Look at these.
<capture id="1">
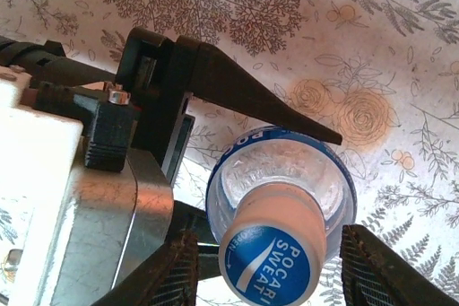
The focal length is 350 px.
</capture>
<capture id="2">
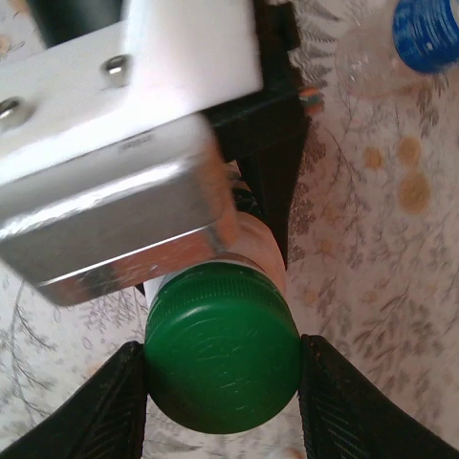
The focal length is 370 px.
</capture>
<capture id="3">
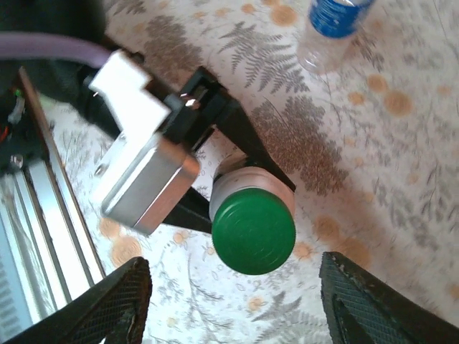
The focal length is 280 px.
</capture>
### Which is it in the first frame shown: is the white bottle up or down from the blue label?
Up.

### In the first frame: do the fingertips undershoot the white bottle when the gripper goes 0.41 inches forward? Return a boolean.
True

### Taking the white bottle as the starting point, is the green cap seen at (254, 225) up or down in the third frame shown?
Down.

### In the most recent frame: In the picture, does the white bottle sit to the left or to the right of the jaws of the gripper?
Right.

